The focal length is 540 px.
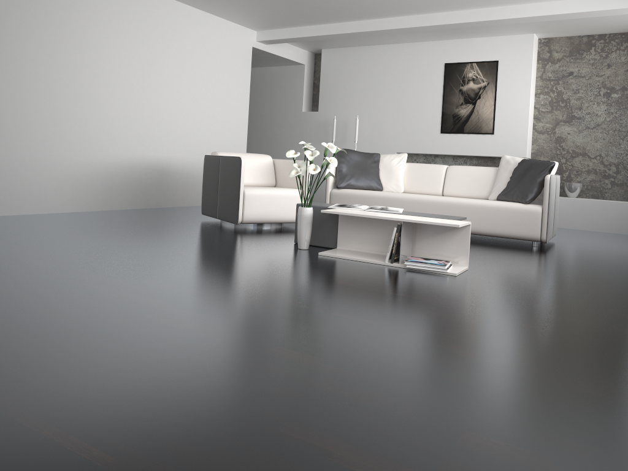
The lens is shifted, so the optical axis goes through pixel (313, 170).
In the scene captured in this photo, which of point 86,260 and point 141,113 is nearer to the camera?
point 86,260

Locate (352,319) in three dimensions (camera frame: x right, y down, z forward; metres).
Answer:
(0.16, 0.62, 2.25)

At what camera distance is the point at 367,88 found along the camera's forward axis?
8347 millimetres

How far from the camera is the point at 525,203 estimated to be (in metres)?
4.86

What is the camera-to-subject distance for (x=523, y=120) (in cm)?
712

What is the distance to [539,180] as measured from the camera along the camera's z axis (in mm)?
4880

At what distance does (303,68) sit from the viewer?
8.97m

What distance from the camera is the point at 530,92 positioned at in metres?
7.08

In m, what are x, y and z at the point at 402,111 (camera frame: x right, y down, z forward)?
(1.31, -0.88, 8.03)

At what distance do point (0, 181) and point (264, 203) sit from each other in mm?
2383

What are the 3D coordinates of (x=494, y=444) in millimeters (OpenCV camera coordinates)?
(428, 648, 1279)

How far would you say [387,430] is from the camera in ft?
4.31

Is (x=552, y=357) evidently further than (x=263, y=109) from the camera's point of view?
No

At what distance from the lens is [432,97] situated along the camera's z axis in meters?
7.79

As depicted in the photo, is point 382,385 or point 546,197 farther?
point 546,197

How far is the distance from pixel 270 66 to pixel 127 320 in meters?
7.65

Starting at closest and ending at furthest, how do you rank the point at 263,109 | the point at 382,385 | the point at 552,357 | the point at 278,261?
the point at 382,385 < the point at 552,357 < the point at 278,261 < the point at 263,109

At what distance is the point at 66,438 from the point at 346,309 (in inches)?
54.7

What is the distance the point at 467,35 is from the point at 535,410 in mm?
6593

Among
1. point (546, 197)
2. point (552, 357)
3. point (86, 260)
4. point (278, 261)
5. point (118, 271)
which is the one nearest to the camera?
point (552, 357)

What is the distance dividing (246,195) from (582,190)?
15.1 feet

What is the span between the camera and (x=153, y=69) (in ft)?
20.6

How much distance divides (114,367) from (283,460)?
690 millimetres
